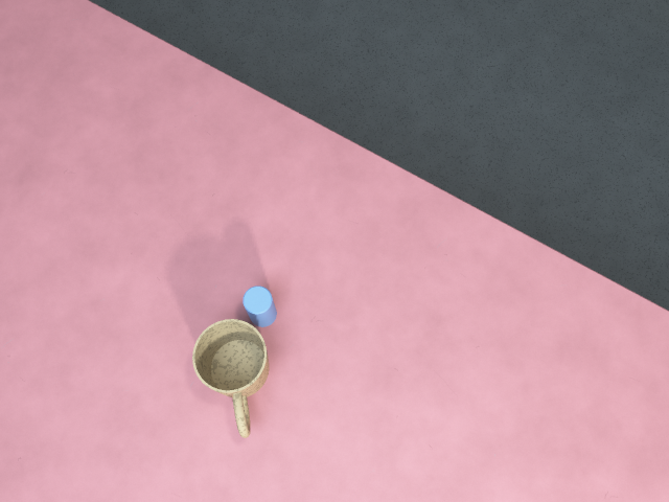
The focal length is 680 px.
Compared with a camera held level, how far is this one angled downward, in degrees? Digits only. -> 70
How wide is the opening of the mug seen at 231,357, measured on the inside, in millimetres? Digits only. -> 70
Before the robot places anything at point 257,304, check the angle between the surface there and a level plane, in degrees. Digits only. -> 0
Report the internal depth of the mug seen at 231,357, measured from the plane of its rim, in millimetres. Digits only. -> 68
